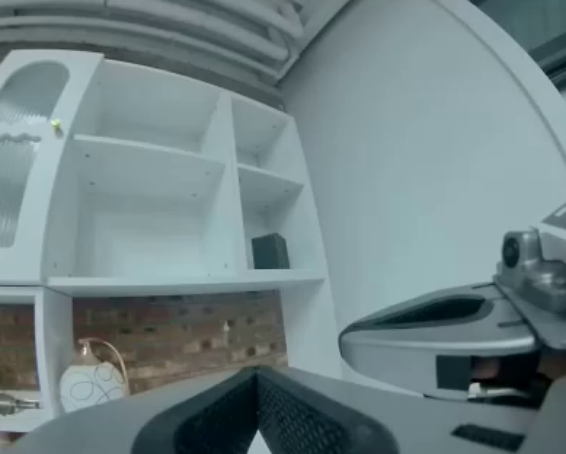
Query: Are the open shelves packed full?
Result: No, most of the open shelves are empty.
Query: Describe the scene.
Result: A white shelving unit with mostly empty compartments stands beside a plain pale wall, with a ribbed-glass door open at the left. Below it is a brick-patterned backing and a white item with looping lines and a curved handle. Grey gripper parts show at the bottom and right, and pale pipes run along the top.
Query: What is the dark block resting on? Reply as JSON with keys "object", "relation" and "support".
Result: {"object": "dark block", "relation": "on", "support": "white shelf"}
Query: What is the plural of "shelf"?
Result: Shelves.
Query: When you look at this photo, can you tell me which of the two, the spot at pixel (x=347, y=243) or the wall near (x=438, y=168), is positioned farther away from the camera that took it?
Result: The spot at pixel (x=347, y=243).
